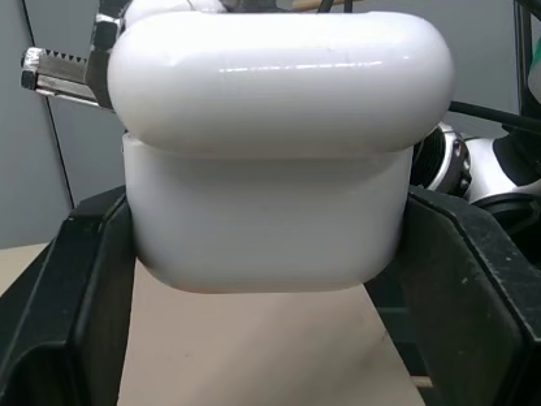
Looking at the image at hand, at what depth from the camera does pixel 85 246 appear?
72 mm

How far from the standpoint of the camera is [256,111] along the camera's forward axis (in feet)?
0.23

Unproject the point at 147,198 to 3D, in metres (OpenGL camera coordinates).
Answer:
(-0.021, 0.001, -0.085)

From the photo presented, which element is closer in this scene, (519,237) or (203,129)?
(203,129)

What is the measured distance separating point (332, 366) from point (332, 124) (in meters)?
0.32

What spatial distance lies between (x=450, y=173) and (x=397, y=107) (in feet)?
0.82

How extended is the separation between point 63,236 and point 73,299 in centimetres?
1.5

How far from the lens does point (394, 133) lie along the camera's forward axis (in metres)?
0.07

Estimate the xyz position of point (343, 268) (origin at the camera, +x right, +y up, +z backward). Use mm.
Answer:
(13, -11, -92)

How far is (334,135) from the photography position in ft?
0.24

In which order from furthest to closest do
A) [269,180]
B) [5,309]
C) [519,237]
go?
[519,237] → [269,180] → [5,309]

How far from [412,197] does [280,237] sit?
0.99 inches

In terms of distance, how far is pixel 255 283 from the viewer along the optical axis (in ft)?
0.31

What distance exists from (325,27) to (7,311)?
0.186 ft

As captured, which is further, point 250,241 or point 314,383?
point 314,383

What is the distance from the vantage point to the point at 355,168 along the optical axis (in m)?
0.08

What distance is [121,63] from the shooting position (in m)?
0.07

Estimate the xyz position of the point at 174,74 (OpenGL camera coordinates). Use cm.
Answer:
(-1.3, 1.7, -6.7)

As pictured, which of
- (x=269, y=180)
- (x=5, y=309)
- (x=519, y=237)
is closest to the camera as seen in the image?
(x=5, y=309)

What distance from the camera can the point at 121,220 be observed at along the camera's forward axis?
85 millimetres

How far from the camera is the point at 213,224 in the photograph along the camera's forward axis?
8.7cm

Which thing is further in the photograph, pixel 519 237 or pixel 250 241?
pixel 519 237
